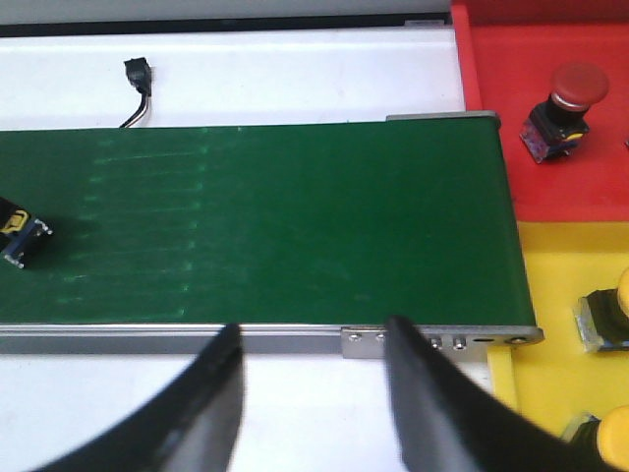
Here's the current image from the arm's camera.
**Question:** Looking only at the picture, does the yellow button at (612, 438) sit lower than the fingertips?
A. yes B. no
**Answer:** A. yes

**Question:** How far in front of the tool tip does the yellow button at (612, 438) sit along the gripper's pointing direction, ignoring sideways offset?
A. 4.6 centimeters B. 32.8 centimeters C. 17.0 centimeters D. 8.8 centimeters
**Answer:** D. 8.8 centimeters

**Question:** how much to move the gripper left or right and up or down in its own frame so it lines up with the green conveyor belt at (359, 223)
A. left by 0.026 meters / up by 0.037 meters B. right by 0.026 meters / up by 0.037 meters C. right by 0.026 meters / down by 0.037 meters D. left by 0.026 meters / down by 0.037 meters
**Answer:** C. right by 0.026 meters / down by 0.037 meters

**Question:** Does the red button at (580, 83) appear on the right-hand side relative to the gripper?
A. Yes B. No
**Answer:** A. Yes

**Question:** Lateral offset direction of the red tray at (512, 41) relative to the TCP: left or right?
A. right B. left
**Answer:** A. right

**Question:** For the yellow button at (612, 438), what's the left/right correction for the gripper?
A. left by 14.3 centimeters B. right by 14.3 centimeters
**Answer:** B. right by 14.3 centimeters

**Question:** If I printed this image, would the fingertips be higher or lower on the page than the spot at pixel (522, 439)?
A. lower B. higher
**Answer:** B. higher

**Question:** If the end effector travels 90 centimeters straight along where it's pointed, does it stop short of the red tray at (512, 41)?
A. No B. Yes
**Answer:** A. No

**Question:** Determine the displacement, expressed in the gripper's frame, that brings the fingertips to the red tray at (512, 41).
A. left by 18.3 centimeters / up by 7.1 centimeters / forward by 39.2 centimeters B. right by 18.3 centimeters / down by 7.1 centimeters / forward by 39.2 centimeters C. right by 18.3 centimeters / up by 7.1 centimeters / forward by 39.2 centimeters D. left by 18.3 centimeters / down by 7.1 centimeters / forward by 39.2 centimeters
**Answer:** C. right by 18.3 centimeters / up by 7.1 centimeters / forward by 39.2 centimeters

